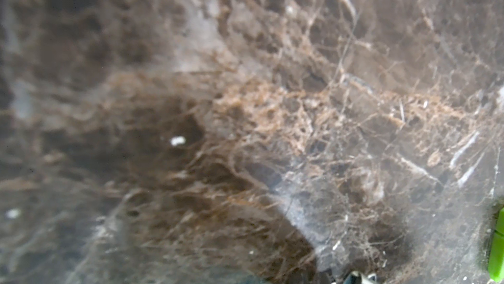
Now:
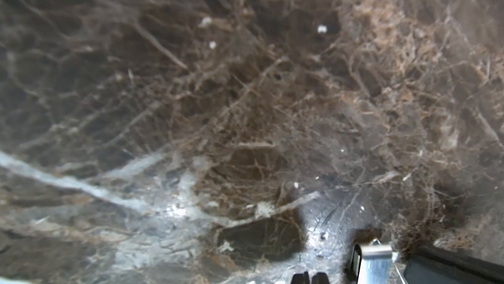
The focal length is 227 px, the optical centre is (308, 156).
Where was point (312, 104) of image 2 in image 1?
[195, 224]
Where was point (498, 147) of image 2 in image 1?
[428, 180]
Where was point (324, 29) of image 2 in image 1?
[181, 139]
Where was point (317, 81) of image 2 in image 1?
[191, 198]
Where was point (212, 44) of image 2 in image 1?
[12, 213]
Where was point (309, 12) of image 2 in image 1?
[151, 128]
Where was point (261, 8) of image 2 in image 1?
[74, 146]
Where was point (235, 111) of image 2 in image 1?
[86, 270]
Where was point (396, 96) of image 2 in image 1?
[301, 176]
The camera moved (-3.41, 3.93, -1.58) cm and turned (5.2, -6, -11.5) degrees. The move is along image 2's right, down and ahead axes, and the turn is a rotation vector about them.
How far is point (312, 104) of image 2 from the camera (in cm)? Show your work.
In image 1: (195, 224)
Lens distortion: small
Without the rotation = (195, 224) rotated by (-5.2, 6, 11.5) degrees = (208, 222)
Disparity in y = 222 - 104 = 118 px
Pixels from centre = 222 - 156 = 66 px
Depth = (focal length · move down - pixels from centre · move ahead) / disparity = (227 · 3.93 - 66 · (-1.58)) / 118 = (892.11 - (-104.28)) / 118 = 996.39 / 118 = 8.4 cm
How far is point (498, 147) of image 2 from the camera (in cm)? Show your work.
In image 1: (428, 180)
Lens distortion: small
Without the rotation = (428, 180) rotated by (-5.2, 6, 11.5) degrees = (453, 231)
Disparity in y = 231 - 147 = 84 px
Pixels from centre = 231 - 156 = 75 px
Depth = (focal length · move down - pixels from centre · move ahead) / disparity = (227 · 3.93 - 75 · (-1.58)) / 84 = (892.11 - (-118.5)) / 84 = 1010.61 / 84 = 12.0 cm
